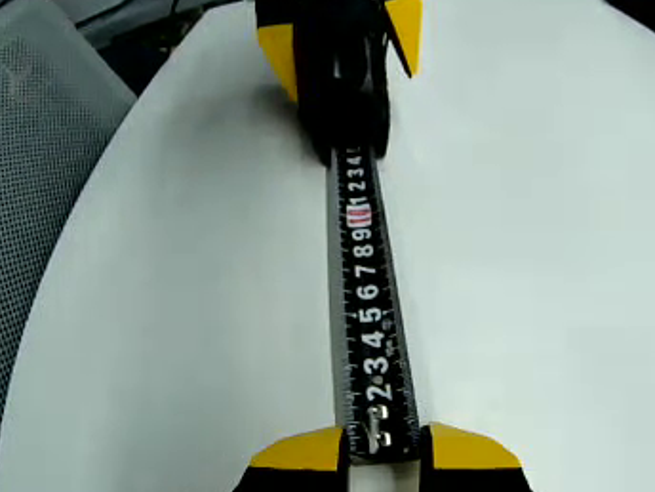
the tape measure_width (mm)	25
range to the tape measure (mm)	119
